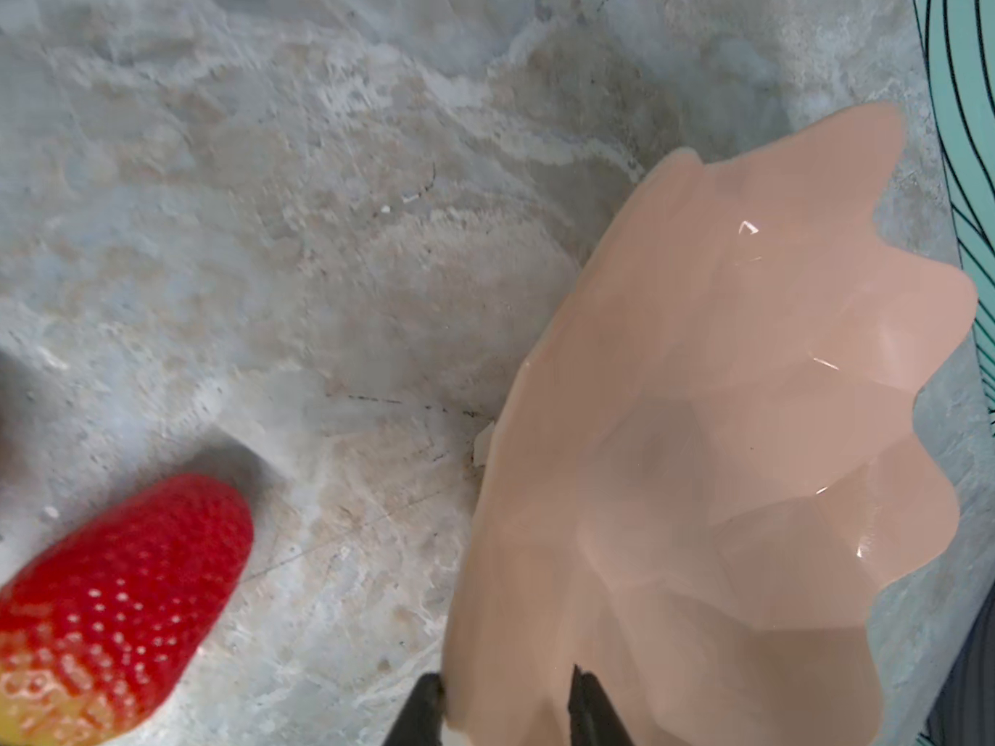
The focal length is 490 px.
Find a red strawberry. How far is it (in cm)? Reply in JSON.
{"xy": [84, 641], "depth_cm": 9.9}
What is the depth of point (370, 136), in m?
0.14
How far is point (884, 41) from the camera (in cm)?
25.0
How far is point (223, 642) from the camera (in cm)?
14.1
